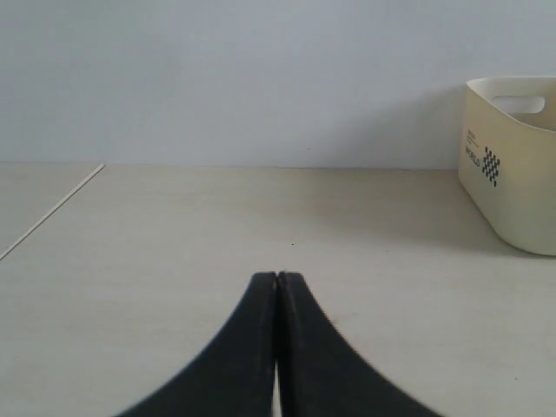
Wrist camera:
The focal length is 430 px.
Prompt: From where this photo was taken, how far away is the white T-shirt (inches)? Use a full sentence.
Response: This image doesn't seem to have a white T-shirt in it.

Prompt: I need to know which of the spot at (80, 352) and the spot at (296, 358) is farther from the camera. Use a full sentence.
Response: Comparing the spot at (80, 352) with the spot at (296, 358), the object at greater depth is the spot at (80, 352).

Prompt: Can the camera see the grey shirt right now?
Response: No.

Prompt: depth of the spot at (376, 118)
[inches] Use a full sentence.
Response: The estimated depth of the spot at (376, 118) from the camera is 24.5in.

Prompt: Point to a cream bin, then give the depth in inches.
Response: (513, 165), 17.7in

